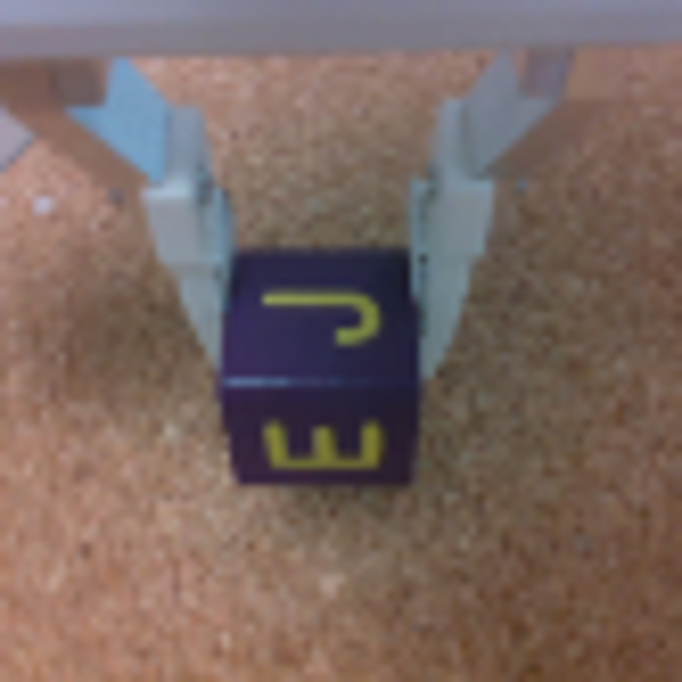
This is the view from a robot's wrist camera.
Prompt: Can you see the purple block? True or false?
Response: true

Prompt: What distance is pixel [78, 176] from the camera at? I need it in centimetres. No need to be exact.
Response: 28 cm

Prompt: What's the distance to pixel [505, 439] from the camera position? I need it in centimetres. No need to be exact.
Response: 22 cm

